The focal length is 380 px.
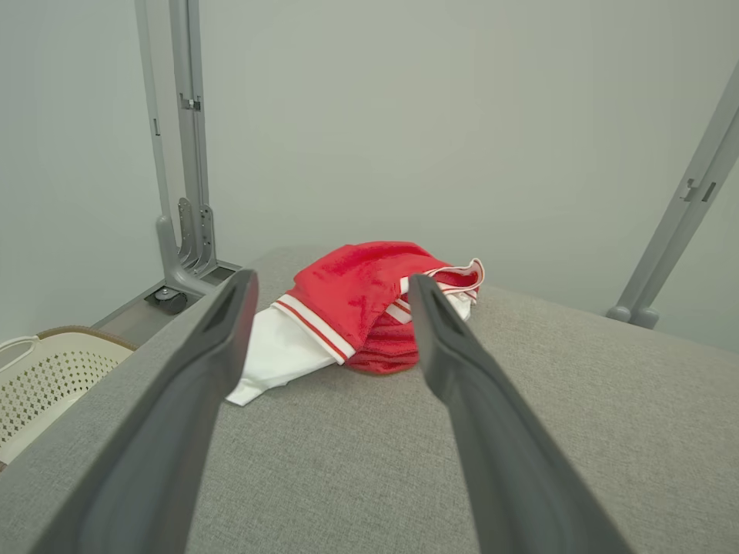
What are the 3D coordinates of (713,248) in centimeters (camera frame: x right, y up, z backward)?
(60.1, 5.0, -70.8)

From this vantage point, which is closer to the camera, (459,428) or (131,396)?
(459,428)

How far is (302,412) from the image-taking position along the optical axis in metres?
0.294

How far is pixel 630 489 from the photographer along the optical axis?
0.282 meters

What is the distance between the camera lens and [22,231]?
51.4 centimetres

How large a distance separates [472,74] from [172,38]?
582 mm

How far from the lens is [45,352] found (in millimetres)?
590

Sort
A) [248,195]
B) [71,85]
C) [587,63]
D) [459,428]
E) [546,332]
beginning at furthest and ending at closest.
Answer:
[248,195] → [587,63] → [71,85] → [546,332] → [459,428]

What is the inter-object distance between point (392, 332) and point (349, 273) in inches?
3.20

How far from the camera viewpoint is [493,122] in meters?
0.681

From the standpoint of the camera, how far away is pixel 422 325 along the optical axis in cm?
9.5

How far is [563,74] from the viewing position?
62.4 centimetres

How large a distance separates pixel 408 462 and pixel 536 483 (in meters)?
0.236

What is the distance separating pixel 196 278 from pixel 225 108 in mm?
409

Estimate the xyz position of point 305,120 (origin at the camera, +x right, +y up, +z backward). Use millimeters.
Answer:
(-129, 324, -754)

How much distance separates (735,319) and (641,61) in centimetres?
51.3

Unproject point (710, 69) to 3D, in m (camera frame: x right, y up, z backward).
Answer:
(0.506, 0.308, -0.580)

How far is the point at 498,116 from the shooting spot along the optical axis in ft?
2.213

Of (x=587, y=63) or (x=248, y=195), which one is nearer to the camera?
(x=587, y=63)

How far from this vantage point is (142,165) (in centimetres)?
70.4

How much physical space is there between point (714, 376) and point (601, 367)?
0.436ft

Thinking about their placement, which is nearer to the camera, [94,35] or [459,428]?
[459,428]

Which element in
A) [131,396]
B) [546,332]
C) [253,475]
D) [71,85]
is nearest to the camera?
[253,475]
